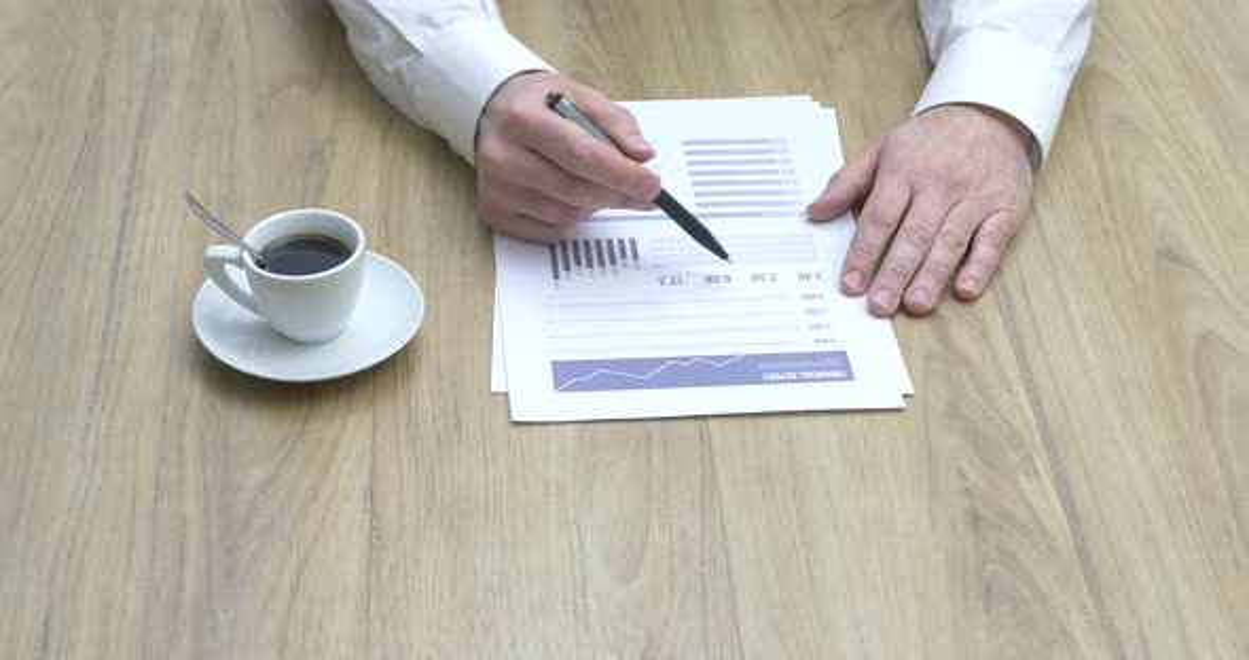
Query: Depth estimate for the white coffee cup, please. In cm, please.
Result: Around 107.6 cm
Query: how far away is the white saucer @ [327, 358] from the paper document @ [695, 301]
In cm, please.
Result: Around 21.3 cm
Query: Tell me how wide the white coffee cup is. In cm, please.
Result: Around 6.8 cm
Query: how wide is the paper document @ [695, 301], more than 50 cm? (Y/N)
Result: N
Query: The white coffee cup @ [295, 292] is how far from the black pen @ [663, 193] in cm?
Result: Around 22.7 cm
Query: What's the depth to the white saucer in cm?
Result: Around 111.2 cm
